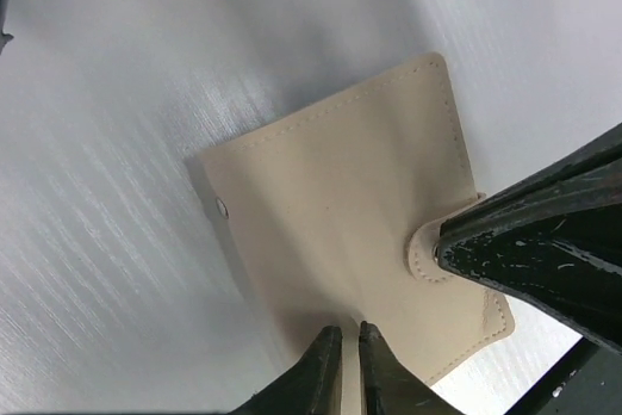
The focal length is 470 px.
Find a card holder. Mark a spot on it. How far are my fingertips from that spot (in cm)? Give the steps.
Where the fingertips would meet: at (349, 336), depth ≈ 14.9 cm
Card holder: at (341, 192), depth ≈ 14.4 cm
Ahead = object depth − fingertip depth = 14.4 − 14.9 = -0.5 cm
Right of the fingertips ≈ -0.3 cm
Down from the fingertips ≈ -4.5 cm
Straight-line distance = √(ahead² + right² + down²) = √((-0.5)² + (-0.3)² + (-4.5)²) = 4.5 cm
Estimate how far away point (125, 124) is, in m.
0.121
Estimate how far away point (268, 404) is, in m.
0.083
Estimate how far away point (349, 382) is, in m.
0.161
